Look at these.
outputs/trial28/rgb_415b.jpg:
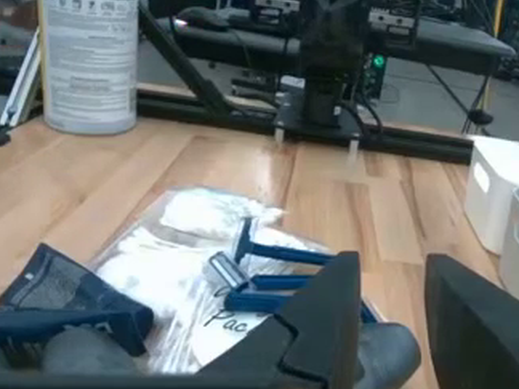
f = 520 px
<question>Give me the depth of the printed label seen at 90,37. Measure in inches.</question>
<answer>It's roughly 23.4 inches from the lens.</answer>
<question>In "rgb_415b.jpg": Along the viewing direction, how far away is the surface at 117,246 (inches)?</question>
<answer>The surface at 117,246 sits about 15.3 inches away.</answer>
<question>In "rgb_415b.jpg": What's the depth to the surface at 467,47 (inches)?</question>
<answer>Somewhere near 36.8 inches.</answer>
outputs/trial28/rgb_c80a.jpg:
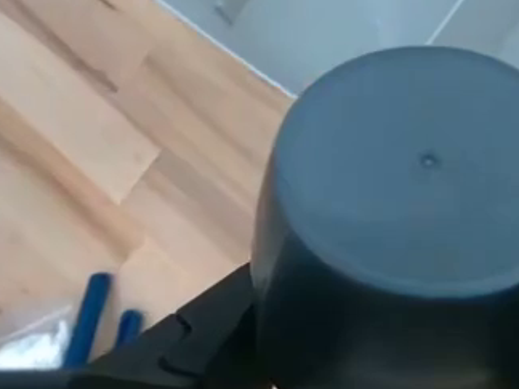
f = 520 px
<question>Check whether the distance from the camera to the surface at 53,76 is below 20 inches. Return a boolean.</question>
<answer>true</answer>
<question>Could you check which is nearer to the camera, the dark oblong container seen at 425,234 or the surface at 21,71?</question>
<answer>The dark oblong container seen at 425,234 is nearer the lens.</answer>
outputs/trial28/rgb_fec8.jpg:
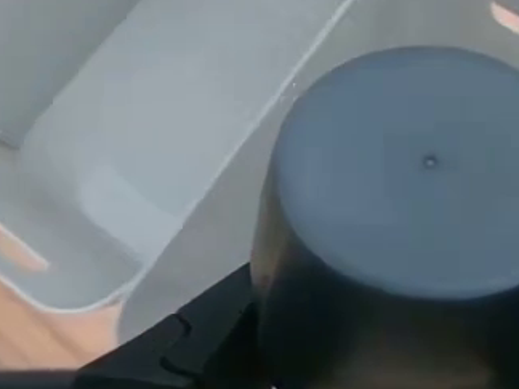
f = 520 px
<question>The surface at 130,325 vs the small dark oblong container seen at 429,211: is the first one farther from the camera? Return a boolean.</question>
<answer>true</answer>
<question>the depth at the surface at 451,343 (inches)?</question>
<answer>Estimated at 2.5 inches.</answer>
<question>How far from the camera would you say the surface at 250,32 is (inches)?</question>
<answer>It's roughly 10.6 inches from the lens.</answer>
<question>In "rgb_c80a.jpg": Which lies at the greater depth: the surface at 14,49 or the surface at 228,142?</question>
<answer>Farther: the surface at 14,49</answer>
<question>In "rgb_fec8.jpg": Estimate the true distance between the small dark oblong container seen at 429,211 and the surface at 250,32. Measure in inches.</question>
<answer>~8.8 inches</answer>
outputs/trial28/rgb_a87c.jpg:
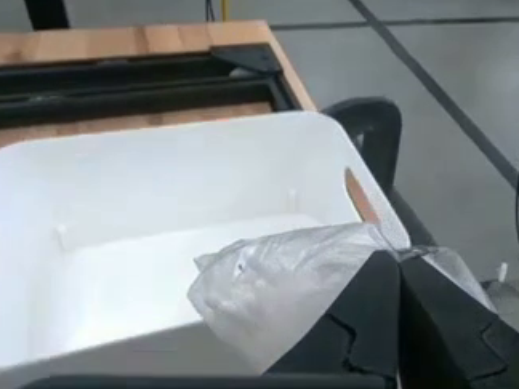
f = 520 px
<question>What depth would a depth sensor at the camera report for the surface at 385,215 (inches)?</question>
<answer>About 10.4 inches.</answer>
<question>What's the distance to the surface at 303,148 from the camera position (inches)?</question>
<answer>Close to 12.5 inches.</answer>
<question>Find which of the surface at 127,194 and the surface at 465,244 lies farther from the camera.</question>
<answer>The surface at 465,244 lies farther out.</answer>
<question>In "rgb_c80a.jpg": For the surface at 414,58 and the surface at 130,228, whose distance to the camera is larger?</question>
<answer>The surface at 130,228, by depth.</answer>
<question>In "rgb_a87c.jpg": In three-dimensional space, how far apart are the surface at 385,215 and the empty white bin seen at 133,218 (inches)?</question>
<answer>Approximately 6.1 inches.</answer>
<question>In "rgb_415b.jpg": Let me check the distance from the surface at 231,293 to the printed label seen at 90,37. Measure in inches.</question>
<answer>Close to 15.4 inches.</answer>
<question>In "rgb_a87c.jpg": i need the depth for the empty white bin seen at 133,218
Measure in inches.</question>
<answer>I'd say 13.0 inches.</answer>
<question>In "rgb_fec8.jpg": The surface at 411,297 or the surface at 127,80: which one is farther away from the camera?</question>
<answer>The surface at 127,80 is further.</answer>
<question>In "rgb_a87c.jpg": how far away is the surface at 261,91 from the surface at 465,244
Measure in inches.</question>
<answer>About 47.0 inches.</answer>
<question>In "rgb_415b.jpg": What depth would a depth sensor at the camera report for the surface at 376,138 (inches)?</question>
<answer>Somewhere near 27.8 inches.</answer>
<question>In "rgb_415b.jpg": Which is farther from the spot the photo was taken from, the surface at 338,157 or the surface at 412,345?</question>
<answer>The surface at 338,157 is the farther one.</answer>
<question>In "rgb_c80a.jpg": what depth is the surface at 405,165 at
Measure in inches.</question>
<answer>Depth: 2.6 inches.</answer>
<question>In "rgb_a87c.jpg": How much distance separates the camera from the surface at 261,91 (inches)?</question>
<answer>Maybe 18.3 inches.</answer>
